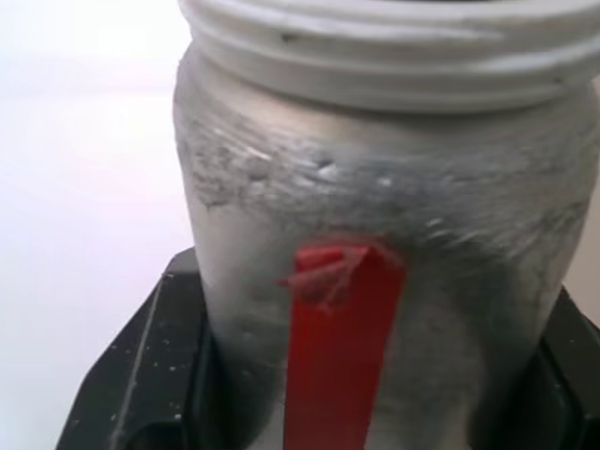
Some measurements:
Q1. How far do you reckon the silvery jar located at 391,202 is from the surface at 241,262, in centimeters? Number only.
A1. 1.6

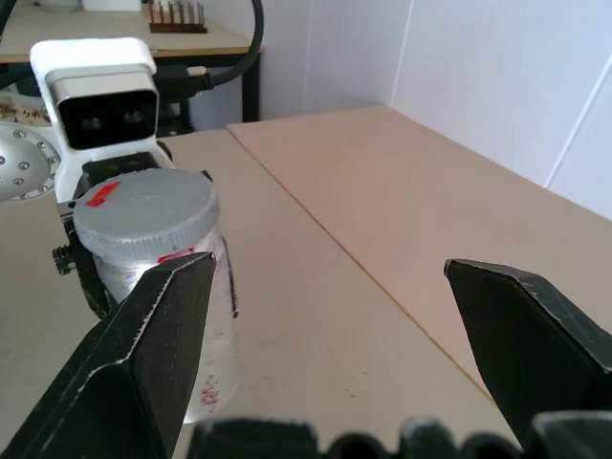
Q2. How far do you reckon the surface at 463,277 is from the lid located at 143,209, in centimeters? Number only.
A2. 10.5

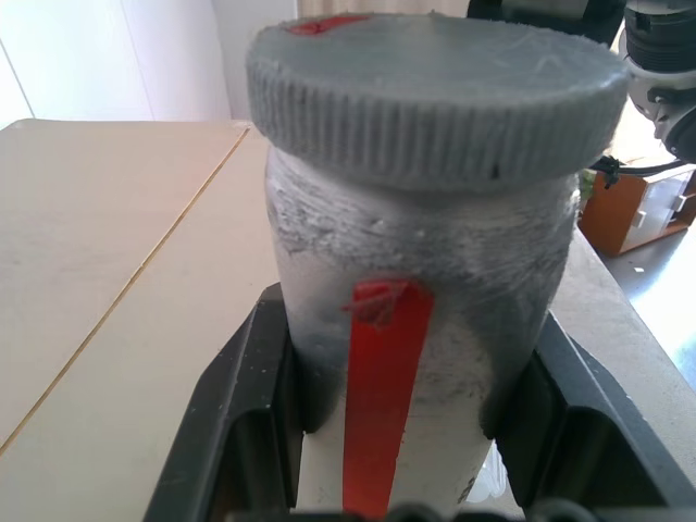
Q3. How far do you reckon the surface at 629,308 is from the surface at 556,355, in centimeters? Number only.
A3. 30.0

